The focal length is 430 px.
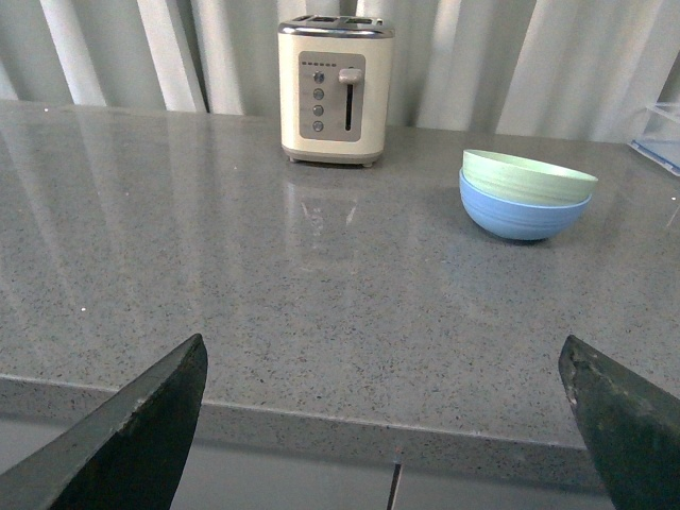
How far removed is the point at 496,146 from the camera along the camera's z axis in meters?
0.749

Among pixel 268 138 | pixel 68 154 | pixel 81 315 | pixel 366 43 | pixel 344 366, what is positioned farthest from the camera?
pixel 268 138

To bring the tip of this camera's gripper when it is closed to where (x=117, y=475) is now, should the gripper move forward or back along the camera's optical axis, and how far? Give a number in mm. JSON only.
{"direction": "back", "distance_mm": 36}

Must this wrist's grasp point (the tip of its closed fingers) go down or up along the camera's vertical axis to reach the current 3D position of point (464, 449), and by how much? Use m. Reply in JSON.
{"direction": "down", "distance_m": 0.092}

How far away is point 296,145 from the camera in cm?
58.3

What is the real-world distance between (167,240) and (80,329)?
138 millimetres

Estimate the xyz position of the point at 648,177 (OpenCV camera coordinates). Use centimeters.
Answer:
(46.8, -12.7, 63.6)

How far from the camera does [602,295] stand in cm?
36.9

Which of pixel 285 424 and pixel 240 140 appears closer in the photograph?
pixel 285 424

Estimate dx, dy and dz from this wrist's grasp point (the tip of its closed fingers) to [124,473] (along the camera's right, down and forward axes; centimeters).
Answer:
(-4.4, 1.3, -3.4)

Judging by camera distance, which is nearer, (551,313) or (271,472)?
(271,472)

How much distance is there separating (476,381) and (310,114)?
1.343 feet

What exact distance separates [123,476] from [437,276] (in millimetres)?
340

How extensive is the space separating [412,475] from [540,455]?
0.255 ft

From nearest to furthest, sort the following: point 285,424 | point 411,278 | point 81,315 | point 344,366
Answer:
point 285,424
point 344,366
point 81,315
point 411,278

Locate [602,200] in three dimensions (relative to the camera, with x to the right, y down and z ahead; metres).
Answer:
(0.347, -0.081, 0.555)

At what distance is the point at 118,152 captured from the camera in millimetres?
654

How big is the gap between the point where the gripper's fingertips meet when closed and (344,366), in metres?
0.195

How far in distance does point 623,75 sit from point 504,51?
8.13 inches

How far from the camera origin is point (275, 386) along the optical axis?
0.274 metres

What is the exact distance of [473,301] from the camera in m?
0.356

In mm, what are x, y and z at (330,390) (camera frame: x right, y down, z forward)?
(-6, 83, 272)

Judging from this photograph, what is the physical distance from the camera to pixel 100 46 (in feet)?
2.670

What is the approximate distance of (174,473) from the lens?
3.35 inches

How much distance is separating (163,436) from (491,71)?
2.773 ft

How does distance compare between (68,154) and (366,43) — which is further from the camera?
(68,154)

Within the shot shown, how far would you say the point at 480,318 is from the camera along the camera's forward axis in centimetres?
33.7
